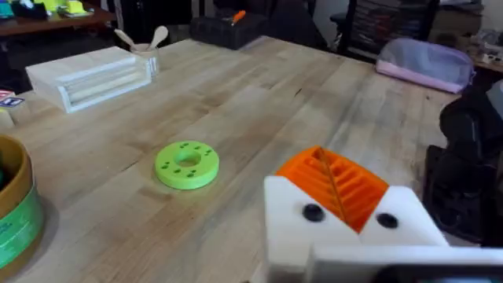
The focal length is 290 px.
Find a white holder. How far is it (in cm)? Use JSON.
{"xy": [346, 229], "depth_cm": 10.3}
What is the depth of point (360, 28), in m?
1.713
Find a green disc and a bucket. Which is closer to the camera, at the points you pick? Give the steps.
Green disc: pixel (187, 164), depth ≈ 41.5 cm
Bucket: pixel (16, 207), depth ≈ 24.4 cm
Comparison: 24.4 < 41.5
Closer to the camera: bucket
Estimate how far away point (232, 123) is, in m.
0.530
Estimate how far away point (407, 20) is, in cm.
158.3
